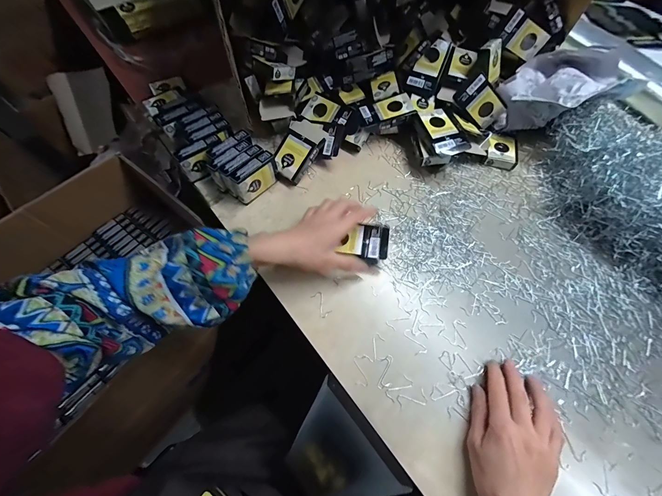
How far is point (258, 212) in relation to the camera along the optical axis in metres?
0.464

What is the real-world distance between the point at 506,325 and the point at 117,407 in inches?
21.92

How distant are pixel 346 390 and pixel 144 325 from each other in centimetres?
25.1

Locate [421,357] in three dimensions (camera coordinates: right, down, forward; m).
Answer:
(0.115, 0.139, 0.370)

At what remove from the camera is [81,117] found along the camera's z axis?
109.2cm

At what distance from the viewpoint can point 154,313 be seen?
29.3cm

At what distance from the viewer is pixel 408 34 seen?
0.547 m

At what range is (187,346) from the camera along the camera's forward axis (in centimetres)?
54.3

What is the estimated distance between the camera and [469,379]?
35.8cm

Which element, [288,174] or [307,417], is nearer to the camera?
[307,417]

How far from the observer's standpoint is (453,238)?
449mm

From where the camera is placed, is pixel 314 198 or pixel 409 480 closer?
pixel 409 480

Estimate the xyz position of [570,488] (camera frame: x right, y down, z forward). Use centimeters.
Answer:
(25.8, 26.0, 31.2)

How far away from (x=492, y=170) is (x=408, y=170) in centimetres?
14.8

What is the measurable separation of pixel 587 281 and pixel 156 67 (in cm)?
92.3

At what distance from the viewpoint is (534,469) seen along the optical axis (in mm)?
277

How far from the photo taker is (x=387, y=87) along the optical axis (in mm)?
529

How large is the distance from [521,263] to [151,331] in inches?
20.15

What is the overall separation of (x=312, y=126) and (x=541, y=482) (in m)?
0.537

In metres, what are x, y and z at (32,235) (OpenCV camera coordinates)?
(-0.529, -0.022, 0.528)

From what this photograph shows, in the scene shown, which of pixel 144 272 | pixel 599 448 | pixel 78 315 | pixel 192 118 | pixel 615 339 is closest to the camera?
pixel 78 315

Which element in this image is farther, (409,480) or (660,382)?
(660,382)

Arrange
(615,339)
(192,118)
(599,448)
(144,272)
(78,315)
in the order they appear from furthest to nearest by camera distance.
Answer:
1. (192,118)
2. (615,339)
3. (599,448)
4. (144,272)
5. (78,315)
